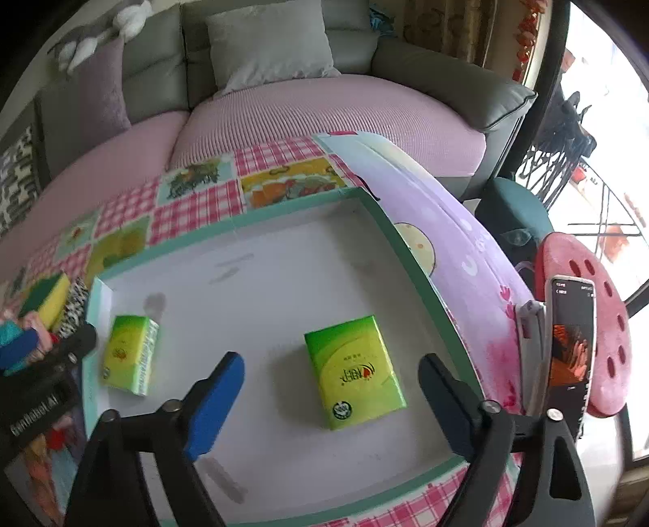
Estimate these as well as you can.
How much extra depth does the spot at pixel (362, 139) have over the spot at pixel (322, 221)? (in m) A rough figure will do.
0.11 m
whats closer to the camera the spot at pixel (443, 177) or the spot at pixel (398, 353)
The spot at pixel (398, 353)
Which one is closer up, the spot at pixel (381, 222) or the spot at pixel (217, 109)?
The spot at pixel (381, 222)
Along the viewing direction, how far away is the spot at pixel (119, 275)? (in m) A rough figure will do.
0.19 m
